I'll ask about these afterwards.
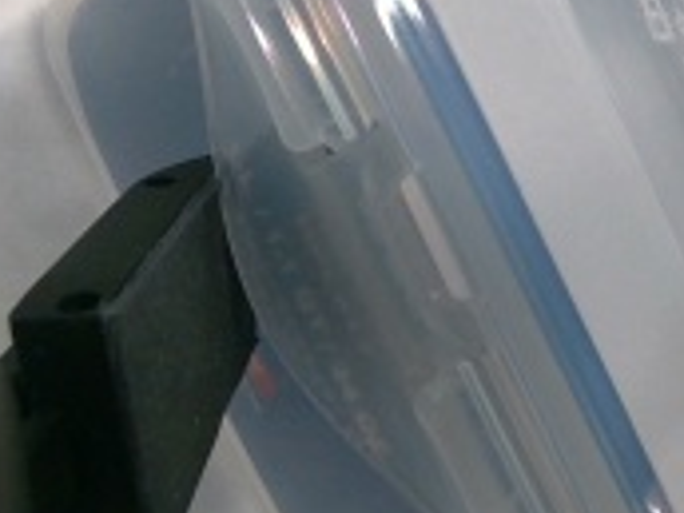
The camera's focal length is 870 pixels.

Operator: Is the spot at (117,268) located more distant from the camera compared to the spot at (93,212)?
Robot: no
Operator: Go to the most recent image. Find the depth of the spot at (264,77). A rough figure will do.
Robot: 3 inches
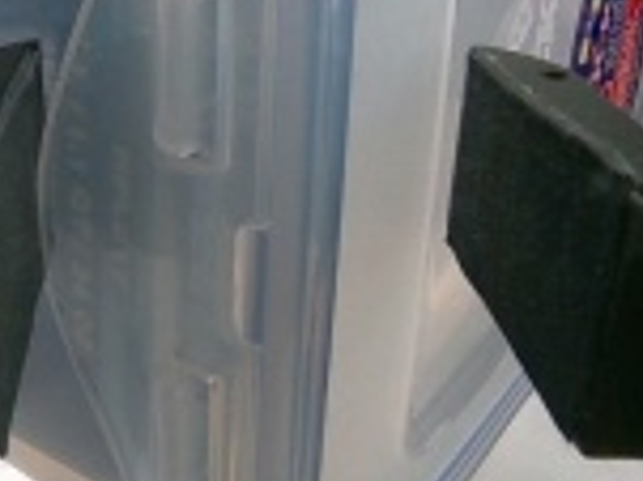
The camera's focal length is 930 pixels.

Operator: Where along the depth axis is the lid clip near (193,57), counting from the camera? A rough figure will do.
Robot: 4 inches
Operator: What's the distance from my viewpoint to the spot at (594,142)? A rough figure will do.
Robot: 3 inches
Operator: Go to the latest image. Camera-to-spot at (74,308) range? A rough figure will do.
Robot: 5 inches
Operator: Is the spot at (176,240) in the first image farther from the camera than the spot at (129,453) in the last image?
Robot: no
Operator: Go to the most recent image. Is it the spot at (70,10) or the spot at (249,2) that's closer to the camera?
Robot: the spot at (249,2)
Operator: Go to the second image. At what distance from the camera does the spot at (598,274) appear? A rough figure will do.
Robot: 3 inches
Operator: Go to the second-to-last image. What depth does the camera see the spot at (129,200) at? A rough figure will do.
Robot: 3 inches
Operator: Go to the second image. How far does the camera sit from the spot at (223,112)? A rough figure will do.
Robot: 4 inches
